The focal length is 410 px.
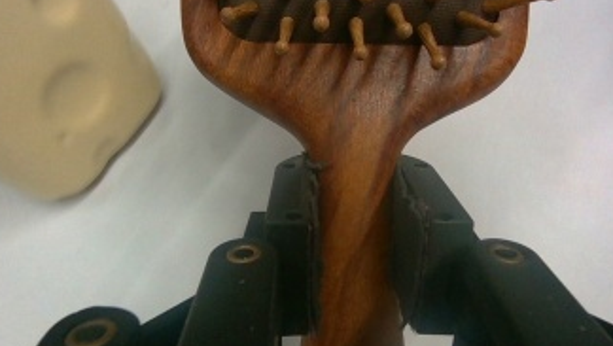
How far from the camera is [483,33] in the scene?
0.082 m

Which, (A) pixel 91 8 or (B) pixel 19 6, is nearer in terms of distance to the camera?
(B) pixel 19 6

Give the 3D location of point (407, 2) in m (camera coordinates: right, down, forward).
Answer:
(0.020, -0.033, 0.080)

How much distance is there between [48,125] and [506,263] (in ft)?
0.527

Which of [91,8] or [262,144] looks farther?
[262,144]

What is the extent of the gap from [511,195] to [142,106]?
0.171 m

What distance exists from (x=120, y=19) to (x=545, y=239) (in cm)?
19.5

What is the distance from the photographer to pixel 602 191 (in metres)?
0.170

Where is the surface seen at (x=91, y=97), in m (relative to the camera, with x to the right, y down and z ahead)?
(-0.086, -0.030, 0.166)

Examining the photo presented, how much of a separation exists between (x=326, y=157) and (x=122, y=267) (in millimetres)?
134

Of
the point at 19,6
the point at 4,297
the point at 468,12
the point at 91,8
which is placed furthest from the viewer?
the point at 4,297

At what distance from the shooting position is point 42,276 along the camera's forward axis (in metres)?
0.181

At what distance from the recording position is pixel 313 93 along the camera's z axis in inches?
3.28

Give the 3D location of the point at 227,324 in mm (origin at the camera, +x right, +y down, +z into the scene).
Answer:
(-10, 20, 54)

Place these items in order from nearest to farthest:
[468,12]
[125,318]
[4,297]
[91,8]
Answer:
[125,318] → [468,12] → [91,8] → [4,297]

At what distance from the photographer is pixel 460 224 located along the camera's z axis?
0.069 meters

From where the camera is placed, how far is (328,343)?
8.3 cm

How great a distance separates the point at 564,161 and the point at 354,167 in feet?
0.457

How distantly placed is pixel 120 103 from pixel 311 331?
0.482 ft

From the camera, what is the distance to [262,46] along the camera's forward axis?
83 millimetres

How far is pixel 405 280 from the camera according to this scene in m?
0.078

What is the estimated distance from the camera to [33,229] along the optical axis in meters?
0.191

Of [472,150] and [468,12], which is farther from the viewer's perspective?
[472,150]
